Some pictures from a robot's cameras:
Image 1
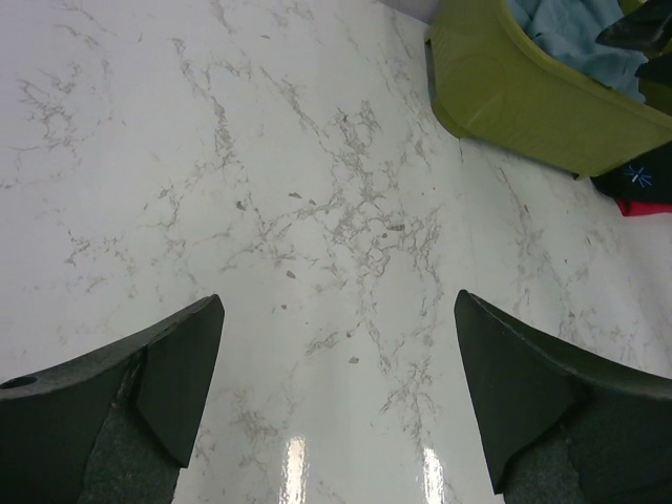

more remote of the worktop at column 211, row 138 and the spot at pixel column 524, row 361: The worktop at column 211, row 138.
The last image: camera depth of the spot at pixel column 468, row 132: 0.583 meters.
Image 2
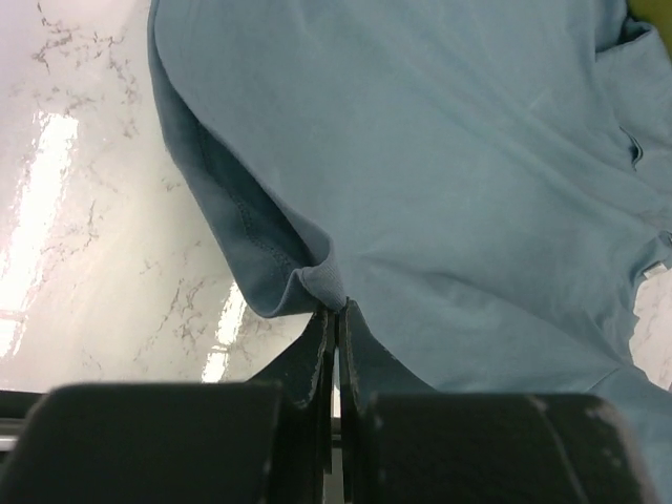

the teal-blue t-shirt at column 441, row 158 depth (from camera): 0.365 meters.
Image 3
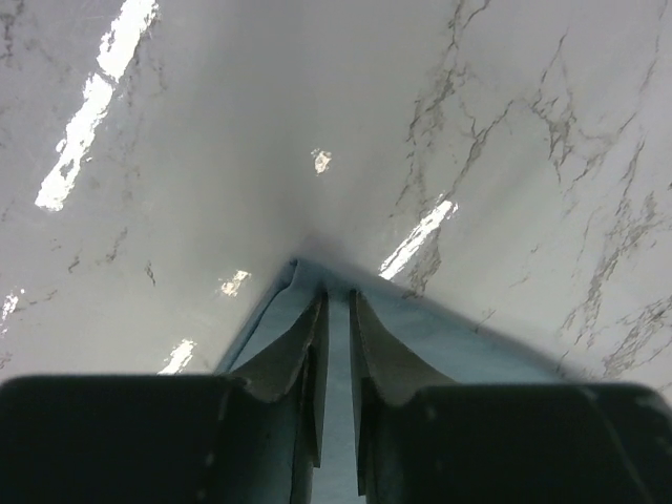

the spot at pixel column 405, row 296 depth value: 0.165 meters.
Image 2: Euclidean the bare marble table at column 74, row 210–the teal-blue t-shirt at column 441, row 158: 0.283 meters.
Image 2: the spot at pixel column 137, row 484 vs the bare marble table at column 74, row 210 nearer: The spot at pixel column 137, row 484.
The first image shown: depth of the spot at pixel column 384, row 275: 0.456 meters.
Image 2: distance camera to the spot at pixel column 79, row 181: 0.243 meters.
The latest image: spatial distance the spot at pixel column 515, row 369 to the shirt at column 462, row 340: 0.047 meters.
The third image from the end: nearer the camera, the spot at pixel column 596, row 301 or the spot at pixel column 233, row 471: The spot at pixel column 233, row 471.
